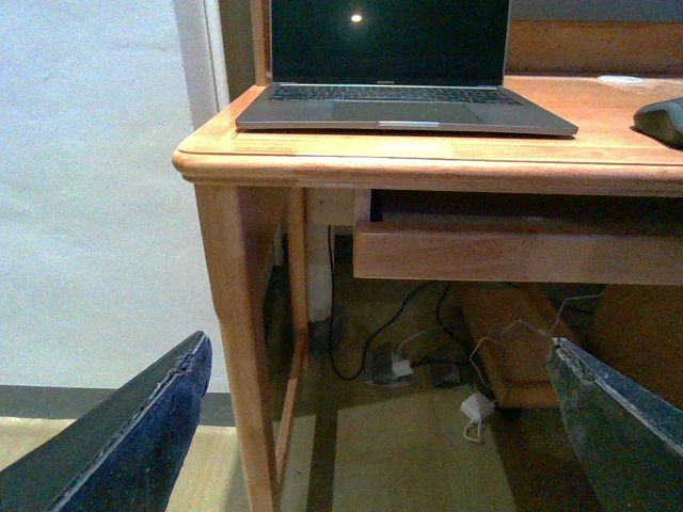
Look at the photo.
> Lateral offset, tool tip to the desk leg located at x=231, y=210 in cm?
left: 10.2
> Would you say the mouse is left or right of the gripper?
right
> How far does the arm still need to advance before the fingertips are even with the mouse in cm? Digits only.
30.5
> Need depth of the desk leg located at x=231, y=210 from the camera. Report lengths in cm. Digits only.
36.3
